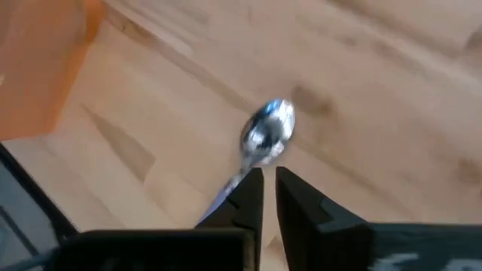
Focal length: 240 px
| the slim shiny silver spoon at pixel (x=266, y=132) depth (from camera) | 187 millimeters |
